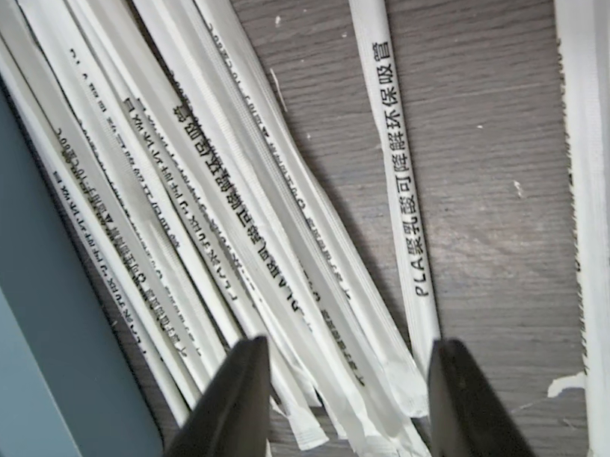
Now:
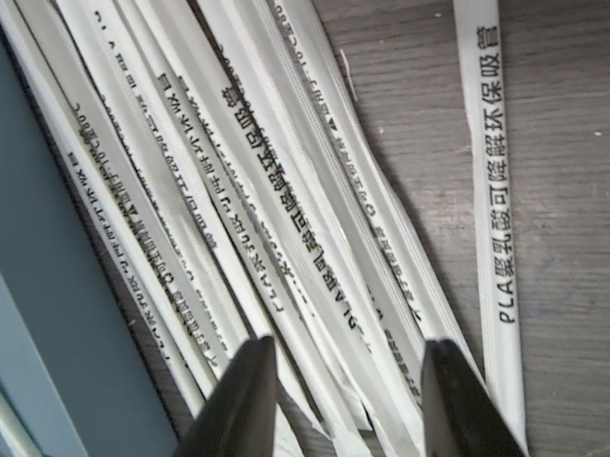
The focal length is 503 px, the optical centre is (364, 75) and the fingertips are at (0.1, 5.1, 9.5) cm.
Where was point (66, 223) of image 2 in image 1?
[54, 237]
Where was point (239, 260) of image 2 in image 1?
[198, 256]
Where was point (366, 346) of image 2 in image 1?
[307, 325]
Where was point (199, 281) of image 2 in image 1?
[167, 279]
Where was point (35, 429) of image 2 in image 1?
[33, 433]
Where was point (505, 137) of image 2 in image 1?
[405, 133]
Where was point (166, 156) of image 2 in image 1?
[133, 169]
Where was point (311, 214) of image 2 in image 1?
[253, 211]
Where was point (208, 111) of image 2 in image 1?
[163, 127]
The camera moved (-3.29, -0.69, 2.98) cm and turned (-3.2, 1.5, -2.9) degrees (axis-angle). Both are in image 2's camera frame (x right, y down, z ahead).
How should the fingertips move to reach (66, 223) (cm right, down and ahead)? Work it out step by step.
Same point in image 1: (54, 237)
Lens distortion: small
Without the rotation = (54, 237) rotated by (3.2, -1.5, 2.9) degrees = (33, 193)
Shift in x = 33 - 66 = -33 px
Pixels from centre = 33 - 364 = -331 px
Depth = (focal length · move right - pixels from centre · move ahead) / shift = (503 · (-3.29) - (-331) · 2.98) / (-33) = (-1654.87 - (-986.38)) / (-33) = -668.49 / (-33) = 20.3 cm
Right of the camera ≈ -12.0 cm
Down from the camera ≈ 5.6 cm
Offset = (right, down, depth) - fingertips = (-12.0, 5.6, 20.3) - (0.1, 5.1, 9.5) = (-12.1, 0.5, 10.8) cm
Would the fingertips close on that exact spot? no
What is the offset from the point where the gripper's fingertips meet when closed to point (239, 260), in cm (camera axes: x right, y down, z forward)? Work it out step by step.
Same point in image 1: (198, 256)
Lens distortion: small
Without the rotation = (198, 256) rotated by (3.2, -1.5, 2.9) degrees = (178, 218)
Shift in x = 178 - 239 = -61 px
Pixels from centre = 178 - 364 = -186 px
Depth = (focal length · move right - pixels from centre · move ahead) / shift = (503 · (-3.29) - (-186) · 2.98) / (-61) = (-1654.87 - (-554.28)) / (-61) = -1100.59 / (-61) = 18.0 cm
Right of the camera ≈ -4.5 cm
Down from the camera ≈ 6.2 cm
Offset = (right, down, depth) - fingertips = (-4.5, 6.2, 18.0) - (0.1, 5.1, 9.5) = (-4.6, 1.1, 8.5) cm
Would the fingertips close on that exact spot? no
